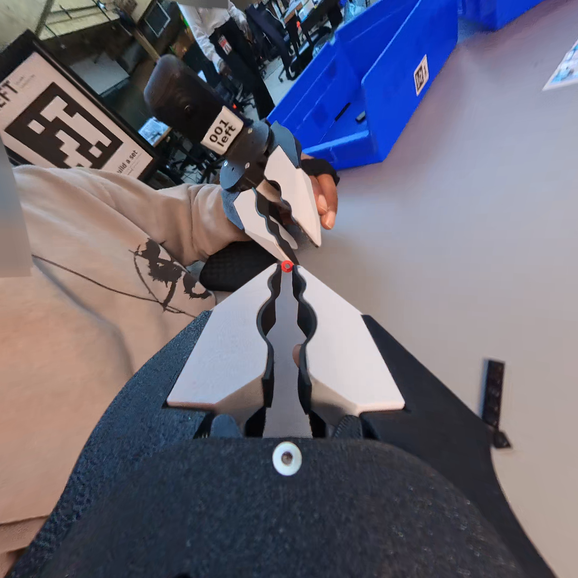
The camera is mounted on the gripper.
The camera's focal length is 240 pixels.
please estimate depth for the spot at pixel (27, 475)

The depth is 190 mm.

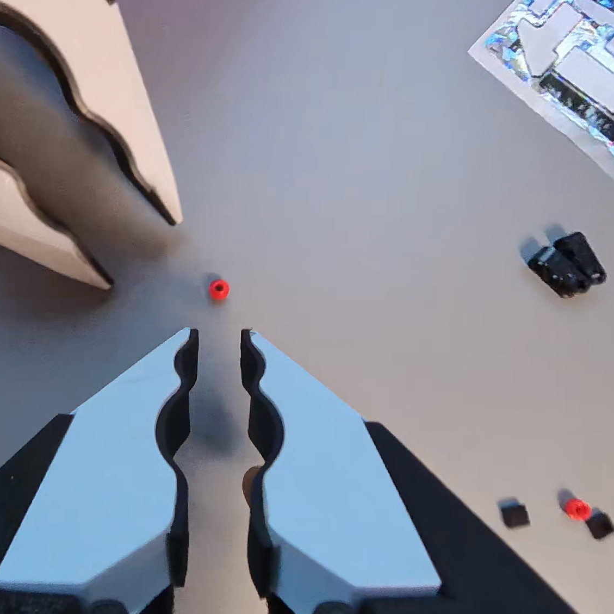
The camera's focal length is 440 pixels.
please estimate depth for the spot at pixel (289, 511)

The depth is 70 mm.

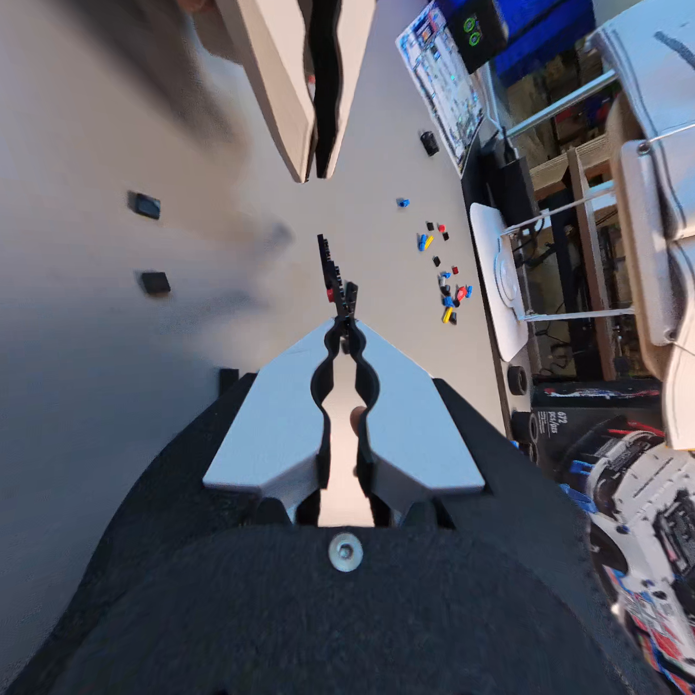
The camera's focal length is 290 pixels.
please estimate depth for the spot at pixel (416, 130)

The depth is 309 mm.

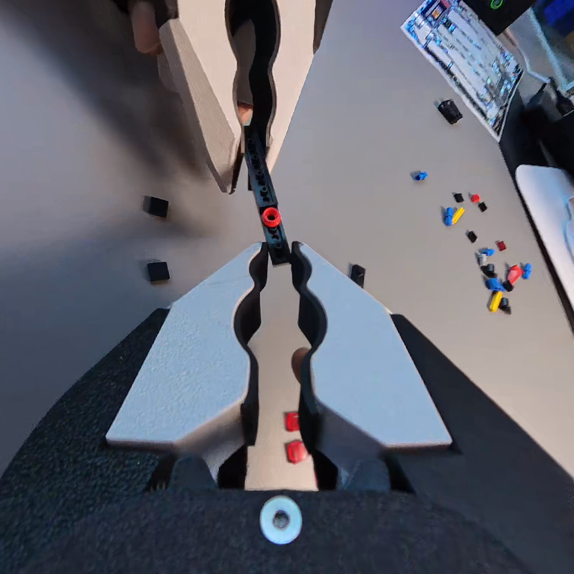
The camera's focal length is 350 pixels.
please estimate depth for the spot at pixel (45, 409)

The depth is 120 mm.

